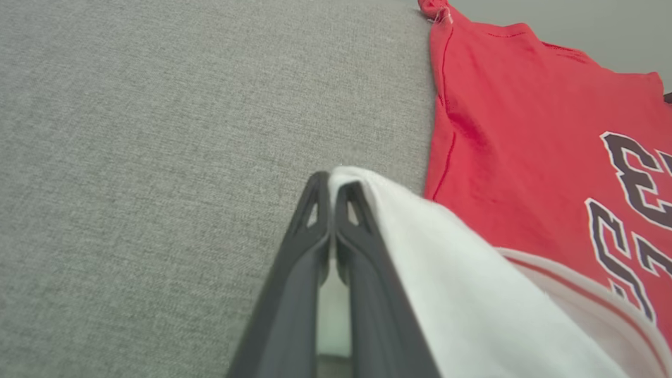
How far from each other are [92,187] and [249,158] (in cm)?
6.4

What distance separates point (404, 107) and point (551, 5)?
0.497 m

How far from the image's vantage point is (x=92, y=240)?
0.122 metres

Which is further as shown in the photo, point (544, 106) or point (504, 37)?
point (504, 37)

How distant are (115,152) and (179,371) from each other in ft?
0.303

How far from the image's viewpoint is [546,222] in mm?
179

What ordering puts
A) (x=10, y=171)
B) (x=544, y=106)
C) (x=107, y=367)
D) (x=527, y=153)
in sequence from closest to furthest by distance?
(x=107, y=367) → (x=10, y=171) → (x=527, y=153) → (x=544, y=106)

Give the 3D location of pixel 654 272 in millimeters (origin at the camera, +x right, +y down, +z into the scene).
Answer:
(161, 42, 179)

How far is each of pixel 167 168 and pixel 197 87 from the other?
2.13 inches

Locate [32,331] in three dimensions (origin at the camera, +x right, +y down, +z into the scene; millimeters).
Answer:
(-96, 45, 104)

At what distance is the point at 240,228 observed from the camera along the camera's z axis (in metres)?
0.138

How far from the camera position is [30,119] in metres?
0.141

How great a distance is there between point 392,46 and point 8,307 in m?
0.252

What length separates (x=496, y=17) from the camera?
21.63 inches

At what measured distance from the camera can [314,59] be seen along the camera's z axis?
0.702 ft

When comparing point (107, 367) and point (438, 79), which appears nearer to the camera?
point (107, 367)

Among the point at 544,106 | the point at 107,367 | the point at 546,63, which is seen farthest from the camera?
the point at 546,63

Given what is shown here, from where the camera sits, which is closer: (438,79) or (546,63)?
(438,79)

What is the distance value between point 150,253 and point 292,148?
3.02 inches

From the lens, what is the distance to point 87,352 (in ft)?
0.347

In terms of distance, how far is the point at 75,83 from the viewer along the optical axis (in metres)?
0.157

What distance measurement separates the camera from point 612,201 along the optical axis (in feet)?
0.664

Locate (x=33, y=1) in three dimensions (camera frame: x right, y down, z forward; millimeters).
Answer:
(-191, -118, 191)
